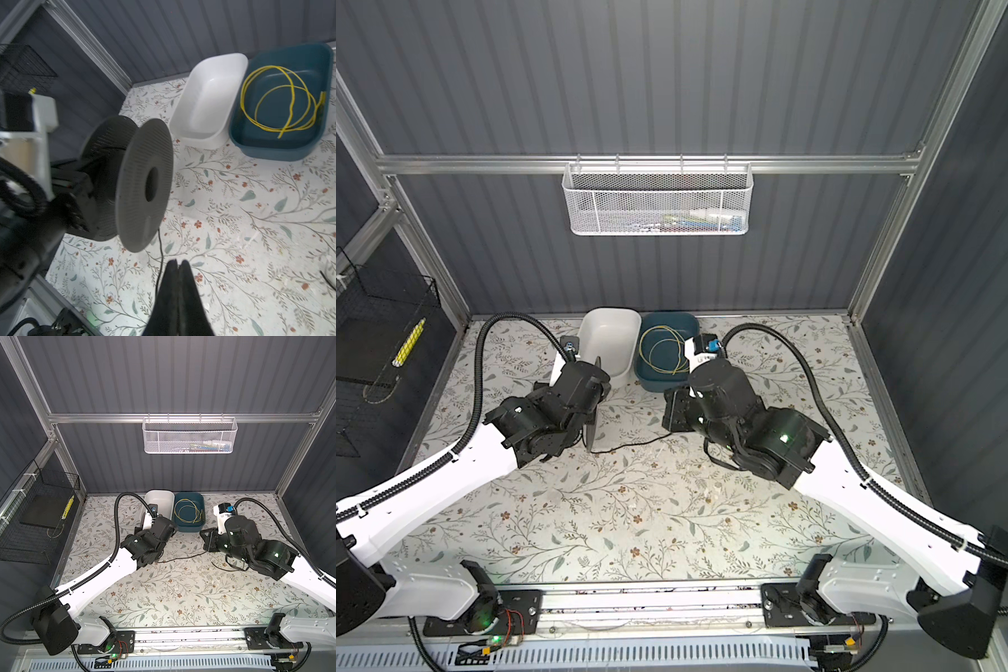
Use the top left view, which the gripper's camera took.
Query: Left or right of the claw is the spool at (135, 174)?
Result: left
Query: How far in front of the end effector tip, along its axis, is the spool at (135, 174)?
Result: 15.2 centimetres
